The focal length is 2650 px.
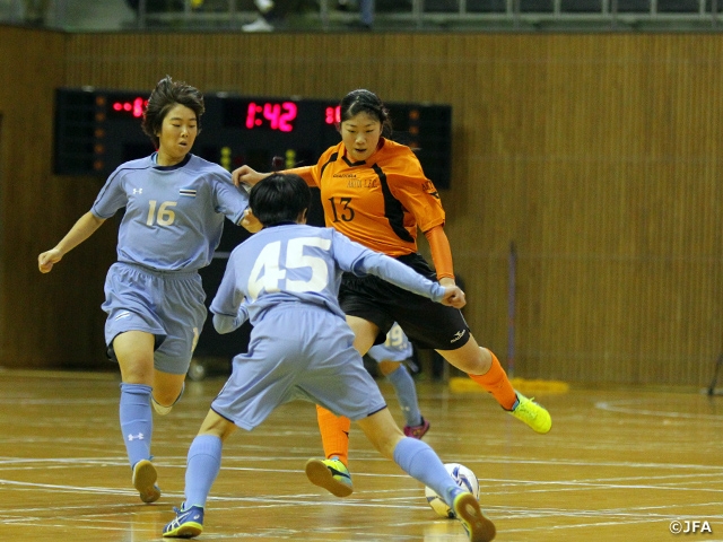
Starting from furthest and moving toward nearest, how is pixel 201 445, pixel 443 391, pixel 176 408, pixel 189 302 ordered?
1. pixel 443 391
2. pixel 176 408
3. pixel 189 302
4. pixel 201 445

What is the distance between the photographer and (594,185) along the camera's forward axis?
35344mm

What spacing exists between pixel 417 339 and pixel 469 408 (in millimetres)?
13299

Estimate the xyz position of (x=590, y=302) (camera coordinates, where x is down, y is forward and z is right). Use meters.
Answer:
(0.41, 35.37, 3.05)

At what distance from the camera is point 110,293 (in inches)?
492

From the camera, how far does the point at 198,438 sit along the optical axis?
9703mm

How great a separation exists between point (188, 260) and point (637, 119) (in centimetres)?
2314

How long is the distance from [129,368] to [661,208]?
2365cm

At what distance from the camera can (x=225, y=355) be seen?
33.3 metres

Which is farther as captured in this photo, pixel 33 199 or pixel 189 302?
pixel 33 199

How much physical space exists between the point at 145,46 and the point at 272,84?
198 centimetres

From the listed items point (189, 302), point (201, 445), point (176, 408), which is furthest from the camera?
point (176, 408)

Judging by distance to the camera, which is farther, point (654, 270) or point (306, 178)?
point (654, 270)

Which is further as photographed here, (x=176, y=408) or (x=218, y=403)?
(x=176, y=408)

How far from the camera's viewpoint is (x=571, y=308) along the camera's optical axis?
1396 inches

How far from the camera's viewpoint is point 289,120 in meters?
33.0

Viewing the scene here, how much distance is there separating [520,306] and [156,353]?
23.5 m

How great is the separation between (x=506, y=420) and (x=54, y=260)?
11738 mm

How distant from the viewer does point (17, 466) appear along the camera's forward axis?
1471 cm

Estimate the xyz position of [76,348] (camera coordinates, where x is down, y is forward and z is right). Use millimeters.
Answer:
(1122, 38469, -4137)

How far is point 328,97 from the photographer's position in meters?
36.6

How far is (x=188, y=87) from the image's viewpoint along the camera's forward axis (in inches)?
498

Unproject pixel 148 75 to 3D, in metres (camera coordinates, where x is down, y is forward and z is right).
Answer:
(-2.79, 37.72, -3.03)
